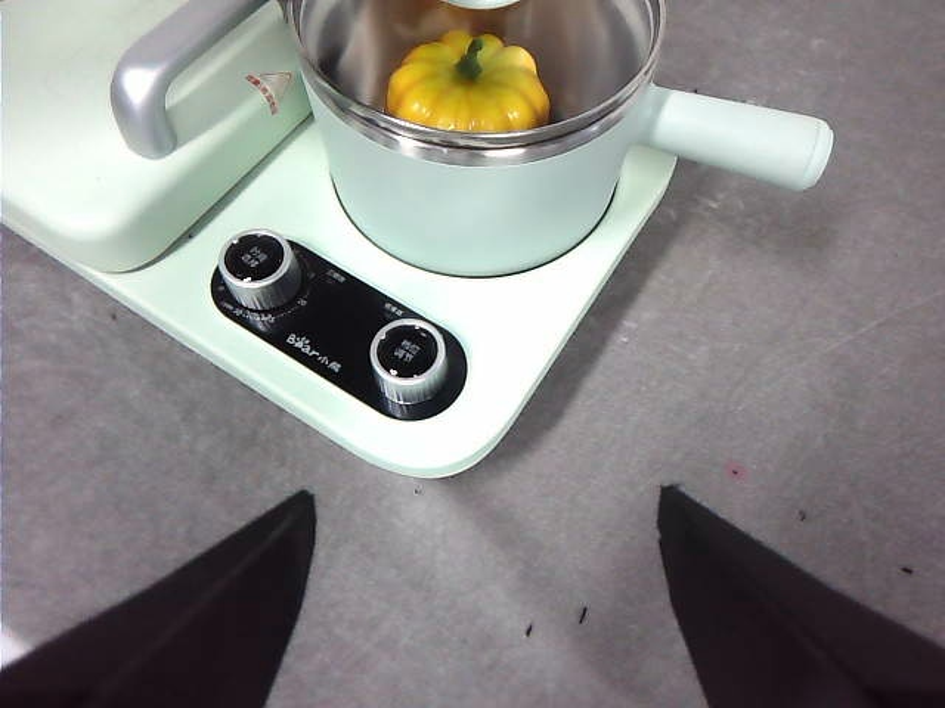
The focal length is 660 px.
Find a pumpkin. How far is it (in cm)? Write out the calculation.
Location: (468, 87)
Edge pixels: (392, 74), (544, 88)
Size in pixels = sqrt((544 - 392)^2 + (88 - 74)^2) = 153 px
Real size: about 7.3 cm
Distance = focal length * real size / size in pixels = 660 * 7.3 / 153 = 31.5 cm
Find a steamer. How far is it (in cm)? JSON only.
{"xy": [488, 199], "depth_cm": 27.6}
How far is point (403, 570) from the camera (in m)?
0.318
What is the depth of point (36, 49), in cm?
34.3
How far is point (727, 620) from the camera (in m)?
0.093
